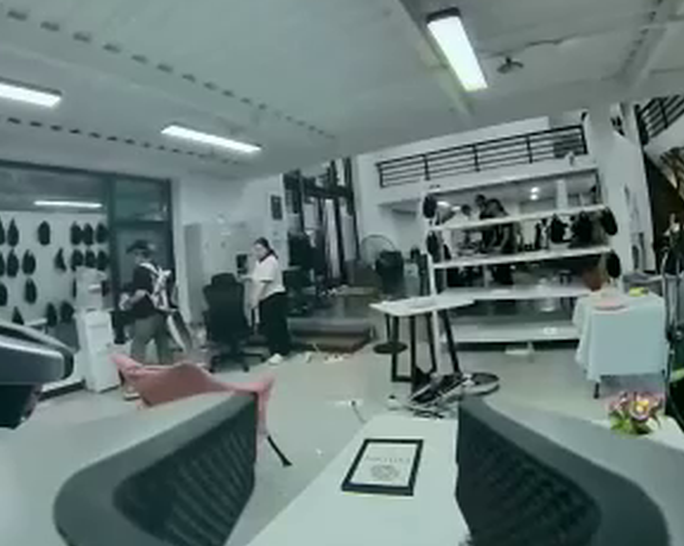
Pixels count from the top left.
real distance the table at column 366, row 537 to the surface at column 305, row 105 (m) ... 3.82
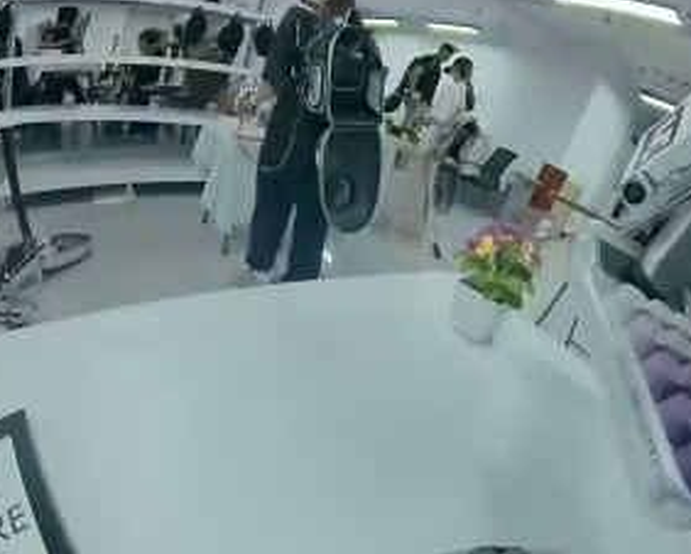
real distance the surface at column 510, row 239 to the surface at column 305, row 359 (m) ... 0.28
